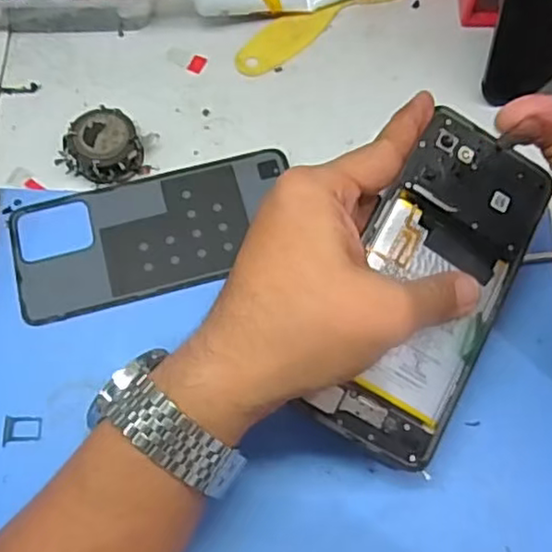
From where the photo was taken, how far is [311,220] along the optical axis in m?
0.257

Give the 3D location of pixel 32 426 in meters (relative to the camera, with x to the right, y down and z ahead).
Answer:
(-0.121, 0.075, 0.319)

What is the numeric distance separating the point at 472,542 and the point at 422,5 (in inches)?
13.42

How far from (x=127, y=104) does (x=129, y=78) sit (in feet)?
0.074

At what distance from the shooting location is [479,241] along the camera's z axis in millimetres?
312

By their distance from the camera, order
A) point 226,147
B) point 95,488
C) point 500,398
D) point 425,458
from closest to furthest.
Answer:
point 95,488, point 425,458, point 500,398, point 226,147

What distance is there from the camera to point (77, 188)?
0.382 m

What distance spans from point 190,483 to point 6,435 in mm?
122

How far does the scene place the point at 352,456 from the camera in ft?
1.017

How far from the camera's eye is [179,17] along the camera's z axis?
437mm

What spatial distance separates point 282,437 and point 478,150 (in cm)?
17.1

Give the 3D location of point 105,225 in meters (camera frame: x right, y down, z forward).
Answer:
(-0.096, -0.028, 0.365)

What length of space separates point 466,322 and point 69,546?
19.3cm

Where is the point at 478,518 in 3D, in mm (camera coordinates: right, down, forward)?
(96, 114, 298)

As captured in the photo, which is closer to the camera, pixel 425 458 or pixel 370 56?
pixel 425 458

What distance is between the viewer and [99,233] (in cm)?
36.3

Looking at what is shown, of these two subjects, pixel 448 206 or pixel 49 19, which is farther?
pixel 49 19

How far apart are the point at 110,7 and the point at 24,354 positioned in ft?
0.767

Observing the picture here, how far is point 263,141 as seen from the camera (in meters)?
0.398

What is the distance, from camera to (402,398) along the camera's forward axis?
0.951 ft

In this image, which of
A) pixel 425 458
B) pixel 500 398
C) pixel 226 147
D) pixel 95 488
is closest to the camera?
pixel 95 488

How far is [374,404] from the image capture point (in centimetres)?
28.6
